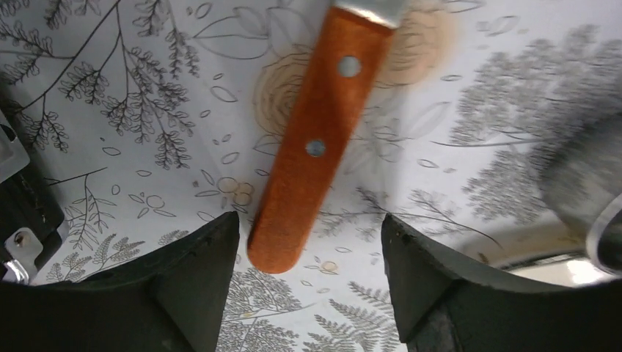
the camera and the spot at pixel x=426, y=311 less than 7.1 inches apart? True or false? true
Next, the distance between the spot at pixel x=426, y=311 and the spot at pixel x=557, y=237. (Unit: inches) Roughly is fine. It's about 5 inches.
What's the distance from my viewpoint to the spot at pixel x=200, y=81? (Unit: inches) Roughly is fine. It's roughly 5 inches from the lens.
Please report the distance between the lens and the spot at pixel x=557, y=237. (Unit: inches) Roughly is fine. Estimated at 6 inches.
Find the distance between the spot at pixel x=458, y=73 and the camera. (Unit: inches) Roughly is fine. It's roughly 5 inches from the lens.
Give me the range from the camera to the spot at pixel x=154, y=107. (Unit: inches) Roughly is fine. 5 inches.
From where this photo was taken, how far away is the spot at pixel x=51, y=18? (Unit: inches) Roughly is fine. Somewhere near 4 inches.
Work out how far the spot at pixel x=560, y=119 is from the camera's viewpoint. (Unit: inches) Roughly is fine. Roughly 5 inches from the viewpoint.
